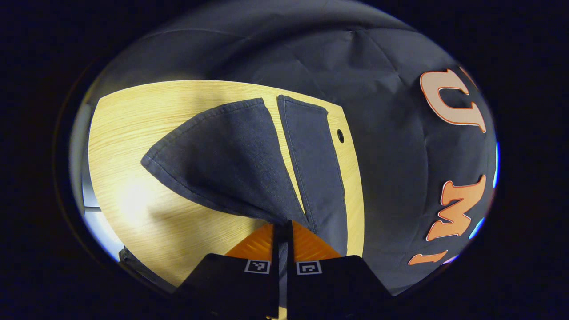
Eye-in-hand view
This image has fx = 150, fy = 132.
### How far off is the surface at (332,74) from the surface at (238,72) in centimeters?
~48.2 centimetres

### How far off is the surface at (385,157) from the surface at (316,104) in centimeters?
~43.7 centimetres

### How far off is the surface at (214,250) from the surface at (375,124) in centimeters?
~75.9 centimetres

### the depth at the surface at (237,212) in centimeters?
~17.7 centimetres

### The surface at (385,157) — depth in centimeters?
~55.8 centimetres

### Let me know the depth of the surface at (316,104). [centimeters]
~44.1 centimetres

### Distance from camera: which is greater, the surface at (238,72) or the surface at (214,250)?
The surface at (238,72)

